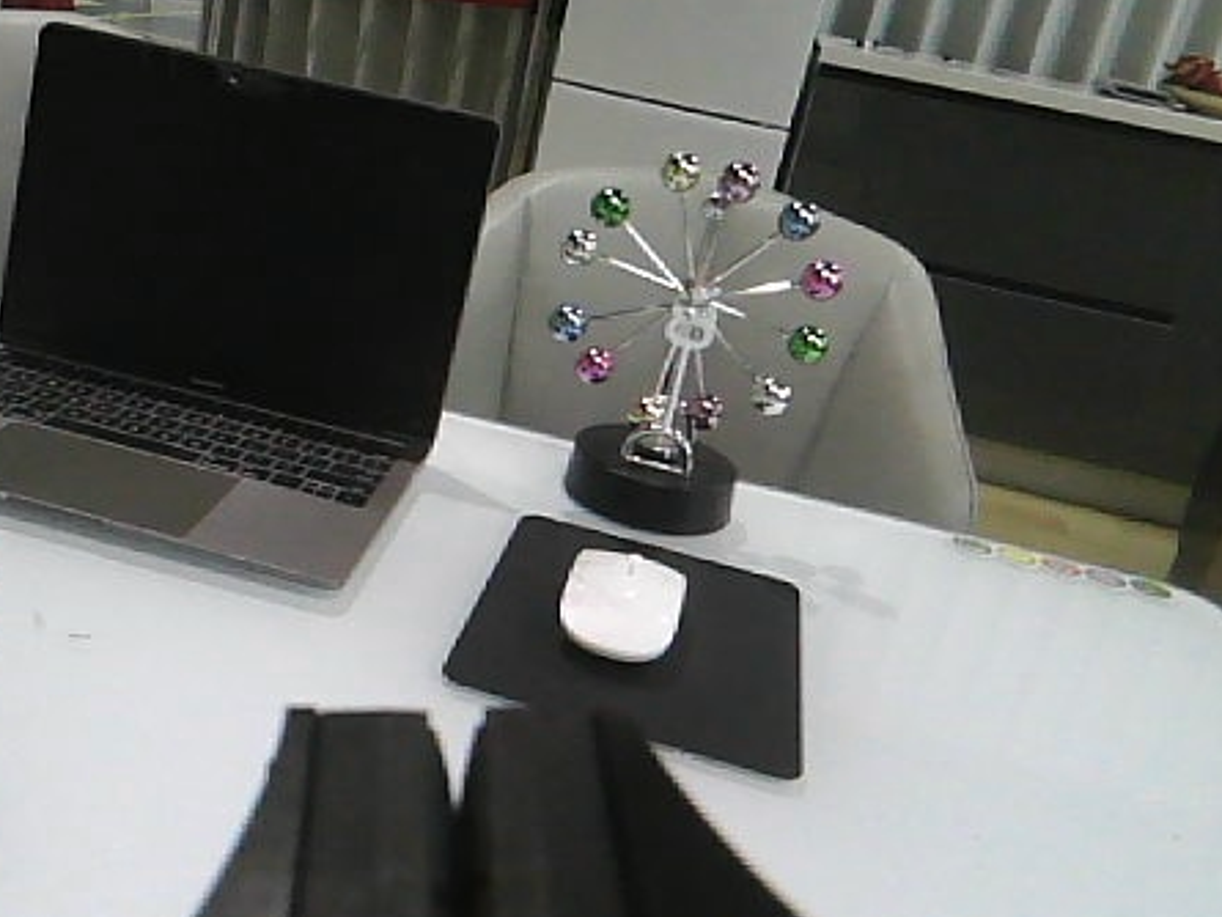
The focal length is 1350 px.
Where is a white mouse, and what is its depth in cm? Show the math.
Position in the image: (621, 597)
Edge pixels: (563, 586), (677, 624)
Apparent size = √((677 - 563)² + (624 - 586)²) = 120 px
Physical size ≈ 5.8 cm
Distance = focal length × physical size / apparent size = 1350 × 5.8 / 120 = 65.2 cm
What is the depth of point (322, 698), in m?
0.58
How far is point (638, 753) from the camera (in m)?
0.11
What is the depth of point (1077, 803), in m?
0.61
